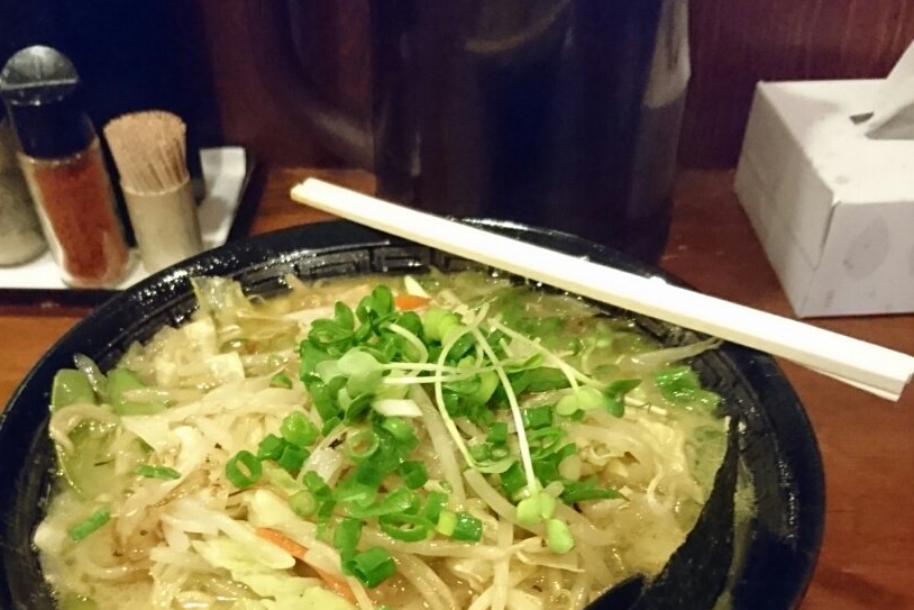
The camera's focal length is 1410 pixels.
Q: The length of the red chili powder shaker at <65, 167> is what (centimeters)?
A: 9.6 cm
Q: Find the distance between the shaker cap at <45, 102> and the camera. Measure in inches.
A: 20.3 in
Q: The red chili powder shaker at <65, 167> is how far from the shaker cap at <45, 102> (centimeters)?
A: 2.9 cm
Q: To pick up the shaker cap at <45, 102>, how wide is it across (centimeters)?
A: 2.9 cm
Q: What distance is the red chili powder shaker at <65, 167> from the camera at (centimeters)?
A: 53.7 cm
